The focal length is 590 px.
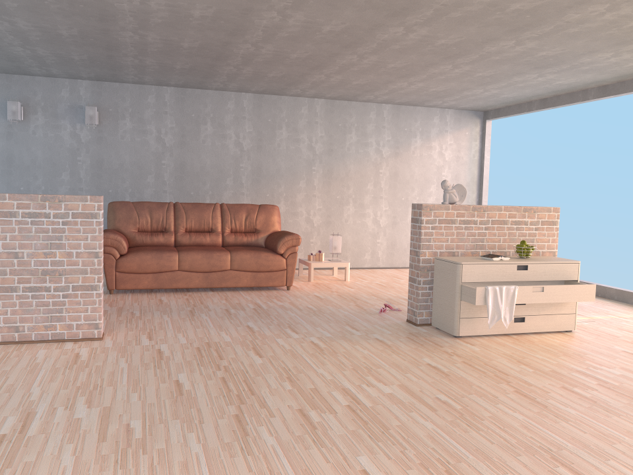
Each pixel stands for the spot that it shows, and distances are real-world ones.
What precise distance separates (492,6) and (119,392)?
11.6ft

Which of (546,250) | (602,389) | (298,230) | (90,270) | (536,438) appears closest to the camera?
(536,438)

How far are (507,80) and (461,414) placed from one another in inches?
189

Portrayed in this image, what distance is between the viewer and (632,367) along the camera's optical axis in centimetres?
399

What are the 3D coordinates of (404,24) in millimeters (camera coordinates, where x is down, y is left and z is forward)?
(-1682, -695, 4632)

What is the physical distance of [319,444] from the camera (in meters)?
2.64

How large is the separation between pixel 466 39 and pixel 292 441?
3783 millimetres

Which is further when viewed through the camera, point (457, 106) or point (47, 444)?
point (457, 106)

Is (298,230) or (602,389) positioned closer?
(602,389)

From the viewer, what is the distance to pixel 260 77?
22.9 ft

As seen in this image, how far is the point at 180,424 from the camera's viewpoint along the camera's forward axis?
2.81m

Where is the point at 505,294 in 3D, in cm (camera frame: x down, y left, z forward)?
(44, -146, 451)

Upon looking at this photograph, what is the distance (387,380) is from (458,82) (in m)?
4.49

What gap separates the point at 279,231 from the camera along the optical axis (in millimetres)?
7165

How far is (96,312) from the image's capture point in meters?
4.28

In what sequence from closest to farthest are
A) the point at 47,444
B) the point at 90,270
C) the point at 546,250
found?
the point at 47,444 < the point at 90,270 < the point at 546,250

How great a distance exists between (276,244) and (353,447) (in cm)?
418

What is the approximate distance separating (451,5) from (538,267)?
2195mm

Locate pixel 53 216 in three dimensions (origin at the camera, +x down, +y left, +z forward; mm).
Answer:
(-149, 1859, 4147)

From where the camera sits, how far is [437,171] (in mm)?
9056

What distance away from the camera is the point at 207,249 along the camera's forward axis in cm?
655

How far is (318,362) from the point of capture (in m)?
3.90
